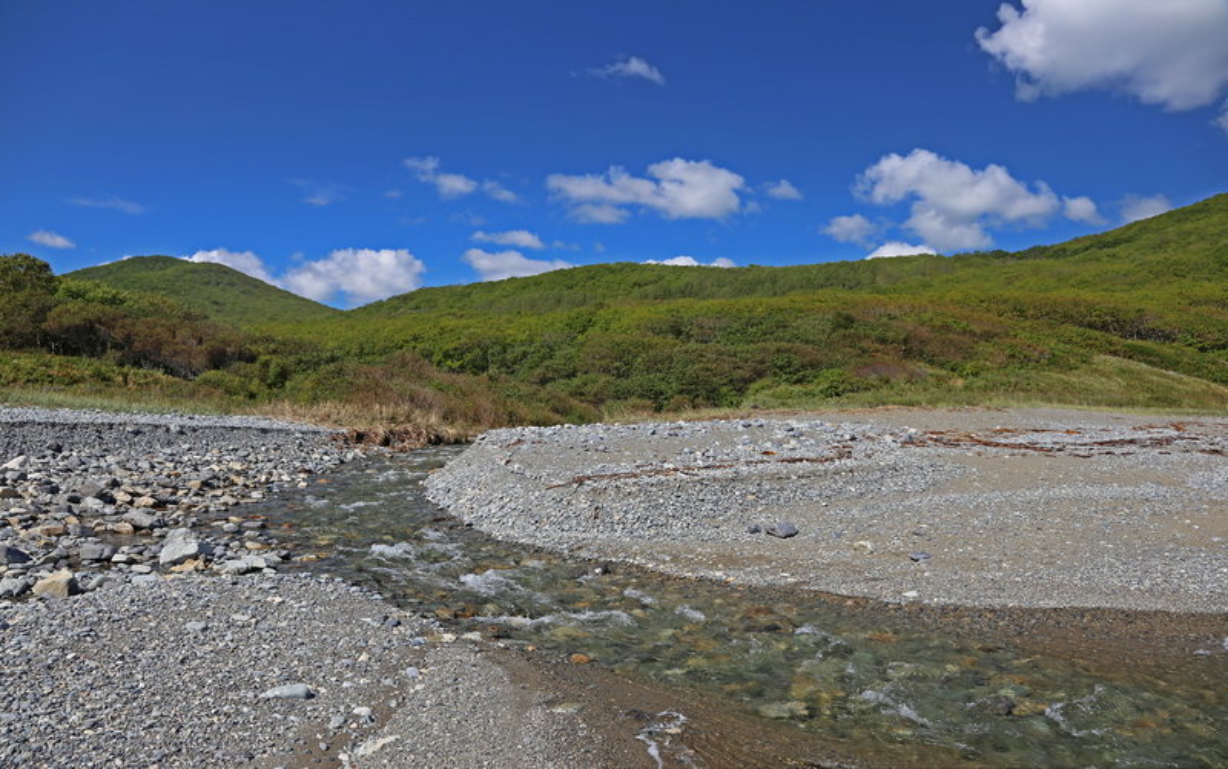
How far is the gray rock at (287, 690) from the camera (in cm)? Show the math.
Edges: (258, 695), (315, 694)
Actual size: about 36.0 cm
Size in pixels = sqrt((315 - 258)^2 + (695 - 694)^2) = 57 px
Focal length: about 740 px
Depth = focal length * actual size / size in pixels = 740 * 36.0 / 57 = 467.4 cm
